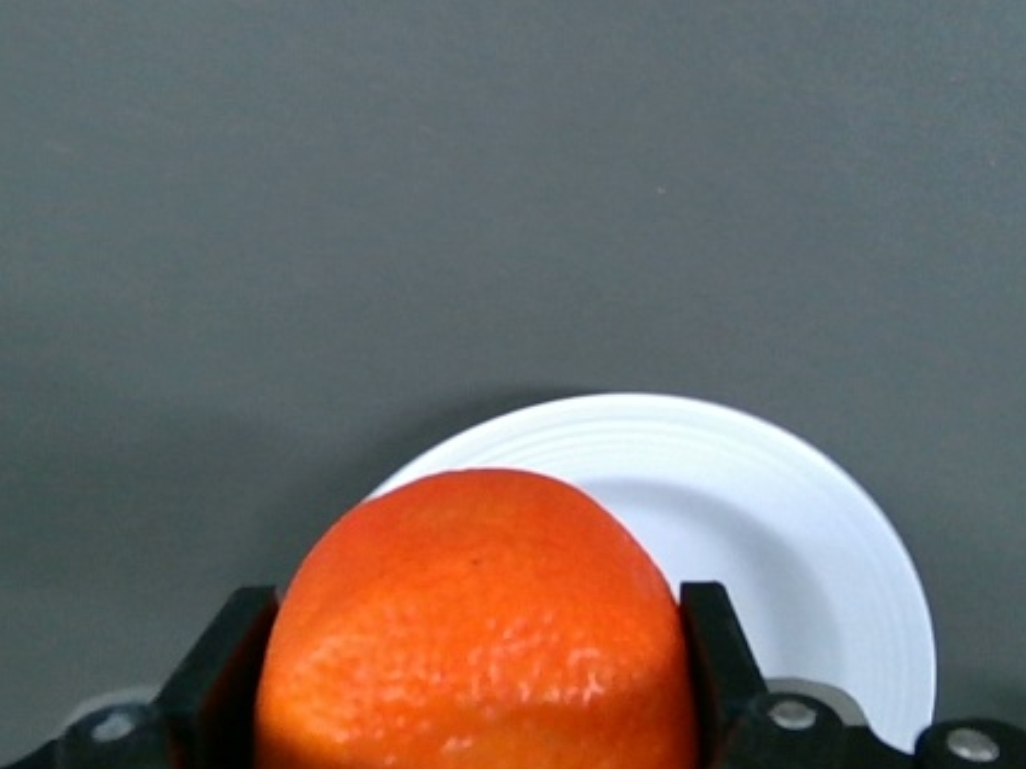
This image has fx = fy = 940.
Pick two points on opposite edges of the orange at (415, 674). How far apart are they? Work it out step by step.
True size ~ 6.1 cm
Opposite edges: (262, 674), (688, 674)
Size in the image = 688 - 262 = 426 px
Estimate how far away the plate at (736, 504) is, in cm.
31.2
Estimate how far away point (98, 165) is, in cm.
30.3
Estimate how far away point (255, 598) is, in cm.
14.9
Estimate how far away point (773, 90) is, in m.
0.310
